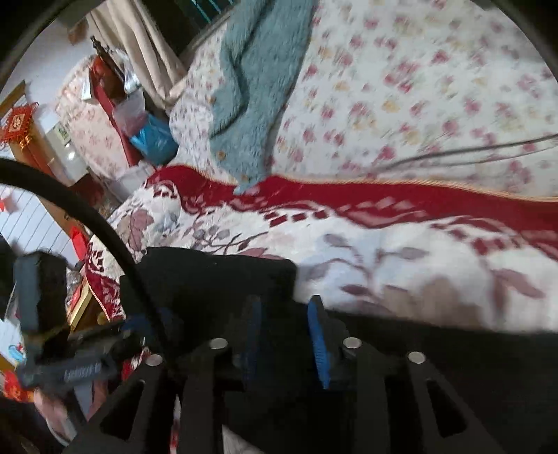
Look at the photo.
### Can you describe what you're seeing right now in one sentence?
A tilted view of a room shows dark clothing lying on a floral-patterned fabric with a red border, a fluffy teal piece of fabric further back, and black gripper parts in the foreground.

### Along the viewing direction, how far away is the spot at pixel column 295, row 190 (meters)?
0.406 m

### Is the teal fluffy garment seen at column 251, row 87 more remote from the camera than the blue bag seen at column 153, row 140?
No

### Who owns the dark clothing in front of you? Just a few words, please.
Can't tell from the photo.

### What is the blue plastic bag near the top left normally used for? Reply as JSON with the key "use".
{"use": "holding or carrying things"}

